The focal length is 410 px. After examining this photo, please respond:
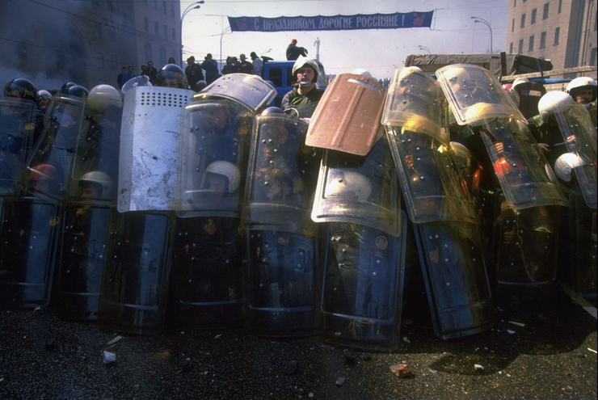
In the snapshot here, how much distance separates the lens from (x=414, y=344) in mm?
2275

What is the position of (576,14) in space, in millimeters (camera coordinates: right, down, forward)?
(1635, -1090, 2406)

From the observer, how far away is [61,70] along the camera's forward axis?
12008 mm

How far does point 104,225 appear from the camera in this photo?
107 inches

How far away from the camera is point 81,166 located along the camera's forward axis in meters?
2.92

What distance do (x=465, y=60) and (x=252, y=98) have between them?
6.67 m

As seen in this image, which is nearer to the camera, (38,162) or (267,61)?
(38,162)

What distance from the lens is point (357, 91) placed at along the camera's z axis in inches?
113

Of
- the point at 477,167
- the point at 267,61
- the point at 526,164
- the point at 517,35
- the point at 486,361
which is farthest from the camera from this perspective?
the point at 267,61

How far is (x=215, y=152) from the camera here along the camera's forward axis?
2.62m

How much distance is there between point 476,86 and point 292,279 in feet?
6.19

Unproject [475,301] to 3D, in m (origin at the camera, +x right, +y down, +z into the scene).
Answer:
(0.99, 0.57, 2.30)

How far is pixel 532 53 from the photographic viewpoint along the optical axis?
7117 millimetres

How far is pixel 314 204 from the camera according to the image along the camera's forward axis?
237 centimetres

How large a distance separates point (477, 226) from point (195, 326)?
180 centimetres

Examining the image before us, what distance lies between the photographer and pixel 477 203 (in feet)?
9.57

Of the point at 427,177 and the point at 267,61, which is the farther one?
the point at 267,61

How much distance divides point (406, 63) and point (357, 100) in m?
6.63

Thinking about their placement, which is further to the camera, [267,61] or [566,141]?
[267,61]

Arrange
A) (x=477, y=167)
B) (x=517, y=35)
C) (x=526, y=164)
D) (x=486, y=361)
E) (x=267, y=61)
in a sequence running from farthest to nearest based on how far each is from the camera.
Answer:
1. (x=267, y=61)
2. (x=517, y=35)
3. (x=477, y=167)
4. (x=526, y=164)
5. (x=486, y=361)

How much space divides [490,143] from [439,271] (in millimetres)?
961

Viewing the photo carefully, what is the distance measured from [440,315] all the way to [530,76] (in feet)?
21.4

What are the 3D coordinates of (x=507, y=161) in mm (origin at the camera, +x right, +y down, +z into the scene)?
(1299, -242, 2549)
